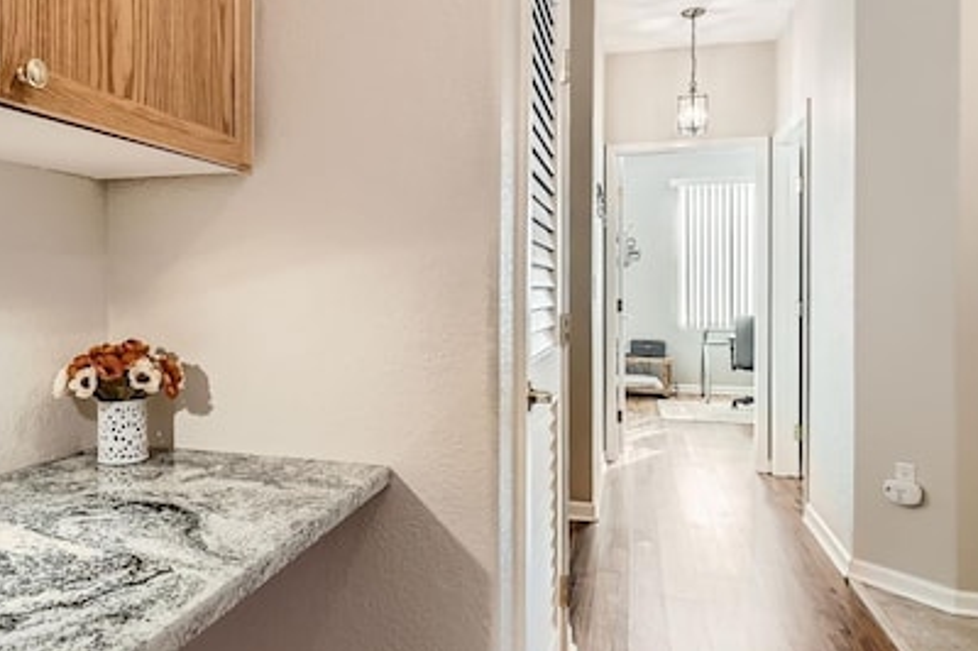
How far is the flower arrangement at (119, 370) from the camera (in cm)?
126.3
